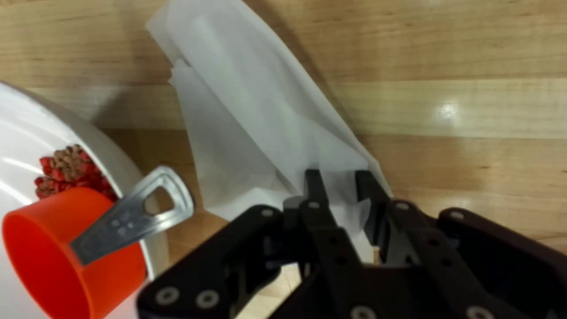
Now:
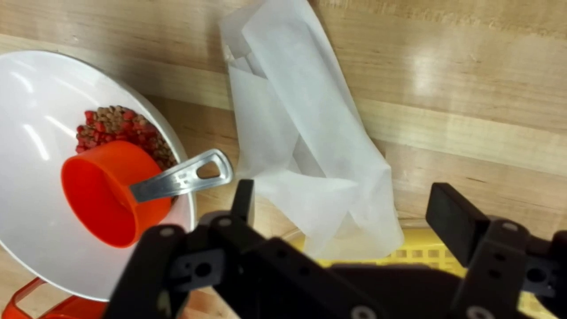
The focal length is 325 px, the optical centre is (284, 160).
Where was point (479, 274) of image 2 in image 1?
on the gripper
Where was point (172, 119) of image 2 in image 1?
[146, 155]
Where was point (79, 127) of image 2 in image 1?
[37, 180]
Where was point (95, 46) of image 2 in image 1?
[53, 82]
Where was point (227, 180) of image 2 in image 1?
[188, 212]
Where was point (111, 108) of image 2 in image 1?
[68, 149]
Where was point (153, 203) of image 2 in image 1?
[112, 264]
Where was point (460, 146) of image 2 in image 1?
[542, 125]
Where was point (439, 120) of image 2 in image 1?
[500, 92]
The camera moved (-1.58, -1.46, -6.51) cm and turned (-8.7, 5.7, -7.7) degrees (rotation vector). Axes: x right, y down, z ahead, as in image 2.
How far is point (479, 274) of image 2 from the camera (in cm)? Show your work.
In image 1: it moves with the camera, so can't triangulate
Estimated depth ≈ 8.5 cm
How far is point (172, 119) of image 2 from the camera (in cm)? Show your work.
In image 1: (146, 155)
Lens distortion: small
Corrected for the turn = (146, 155) rotated by (8.7, -5.7, 7.7) degrees = (108, 82)
Shift in x = 108 - 172 = -64 px
Pixels from centre = 108 - 284 = -176 px
Depth = (focal length · move right - pixels from centre · move ahead) / shift = (325 · (-1.58) - (-176) · (-6.51)) / (-64) = (-513.5 - 1145.76) / (-64) = -1659.26 / (-64) = 25.9 cm
